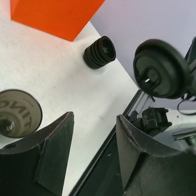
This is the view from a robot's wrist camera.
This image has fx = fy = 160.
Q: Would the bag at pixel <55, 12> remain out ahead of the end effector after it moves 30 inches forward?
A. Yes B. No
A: B
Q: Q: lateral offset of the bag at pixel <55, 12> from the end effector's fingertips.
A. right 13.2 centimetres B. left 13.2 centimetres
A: B
